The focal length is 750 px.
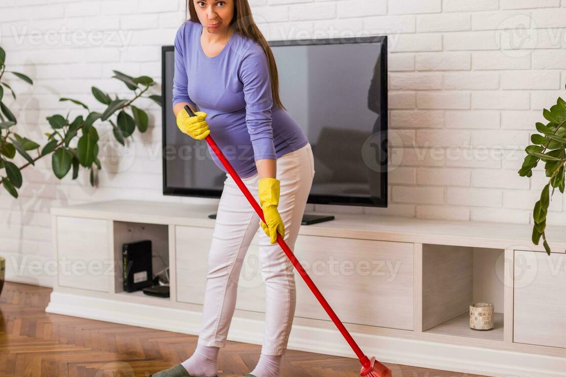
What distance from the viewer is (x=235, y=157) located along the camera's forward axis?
2.40m

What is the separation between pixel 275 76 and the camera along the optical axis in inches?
91.5

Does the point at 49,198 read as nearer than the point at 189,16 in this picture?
No

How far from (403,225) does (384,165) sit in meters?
0.24

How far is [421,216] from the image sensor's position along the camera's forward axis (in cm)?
313

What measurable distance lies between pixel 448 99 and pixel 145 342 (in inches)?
61.7

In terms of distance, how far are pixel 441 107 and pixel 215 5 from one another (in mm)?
1193

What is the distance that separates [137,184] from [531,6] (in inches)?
81.8

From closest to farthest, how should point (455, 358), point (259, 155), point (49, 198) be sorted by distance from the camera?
point (259, 155) → point (455, 358) → point (49, 198)

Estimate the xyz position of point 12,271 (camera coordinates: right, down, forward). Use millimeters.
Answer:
(-1533, 472, 4258)

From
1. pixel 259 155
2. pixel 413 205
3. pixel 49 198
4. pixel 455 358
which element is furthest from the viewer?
pixel 49 198

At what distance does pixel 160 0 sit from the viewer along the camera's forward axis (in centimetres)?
366

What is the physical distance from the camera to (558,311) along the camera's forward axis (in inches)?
97.9

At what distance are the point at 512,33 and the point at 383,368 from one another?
141cm

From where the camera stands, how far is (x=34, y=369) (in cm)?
268

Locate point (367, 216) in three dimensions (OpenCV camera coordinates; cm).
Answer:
(36, 12, 317)

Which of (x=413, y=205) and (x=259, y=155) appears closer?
(x=259, y=155)

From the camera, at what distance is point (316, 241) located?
2880mm

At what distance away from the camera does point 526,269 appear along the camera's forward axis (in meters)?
2.51

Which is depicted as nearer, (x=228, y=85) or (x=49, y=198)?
(x=228, y=85)

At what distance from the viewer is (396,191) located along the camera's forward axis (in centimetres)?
317

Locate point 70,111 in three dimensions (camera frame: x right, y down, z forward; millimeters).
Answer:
(-1126, -411, 3965)

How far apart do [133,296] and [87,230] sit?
376 millimetres
